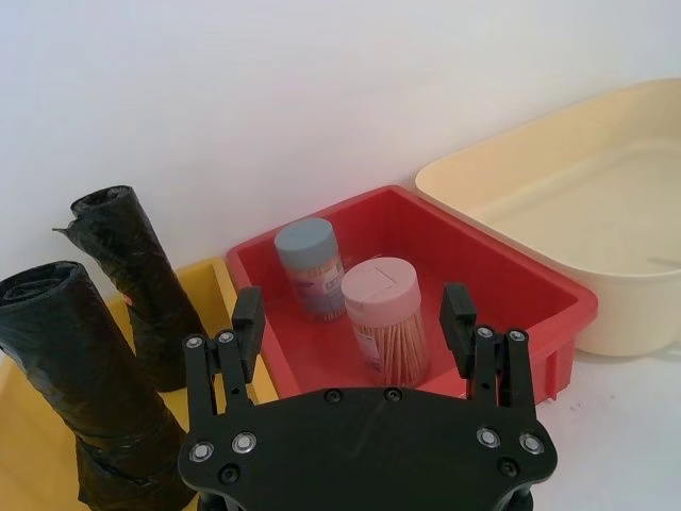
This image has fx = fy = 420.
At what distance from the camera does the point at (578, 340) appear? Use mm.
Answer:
289 mm
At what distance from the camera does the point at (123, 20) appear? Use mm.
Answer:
289 mm
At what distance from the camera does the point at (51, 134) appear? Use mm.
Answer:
293 mm
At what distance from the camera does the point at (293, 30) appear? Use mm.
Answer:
343 mm
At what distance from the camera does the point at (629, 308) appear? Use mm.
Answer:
248 mm
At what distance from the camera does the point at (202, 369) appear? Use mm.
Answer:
140 mm
